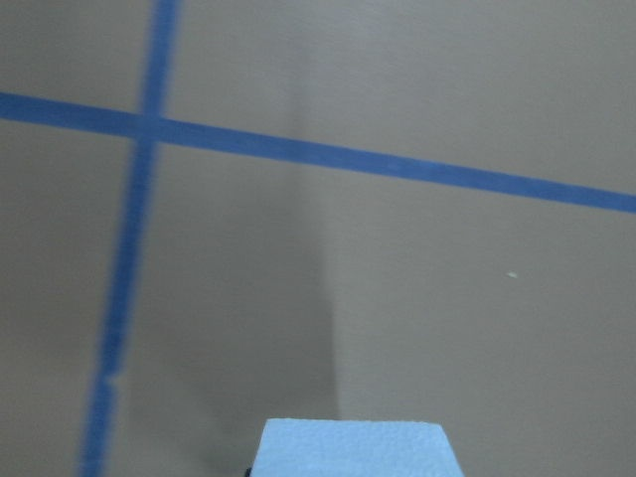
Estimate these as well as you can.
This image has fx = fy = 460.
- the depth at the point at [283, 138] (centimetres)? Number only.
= 21.5
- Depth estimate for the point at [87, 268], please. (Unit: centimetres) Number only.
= 19.8
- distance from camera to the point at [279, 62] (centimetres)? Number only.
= 21.1
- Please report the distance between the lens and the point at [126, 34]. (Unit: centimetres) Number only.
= 19.4
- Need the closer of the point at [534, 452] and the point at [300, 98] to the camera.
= point at [300, 98]
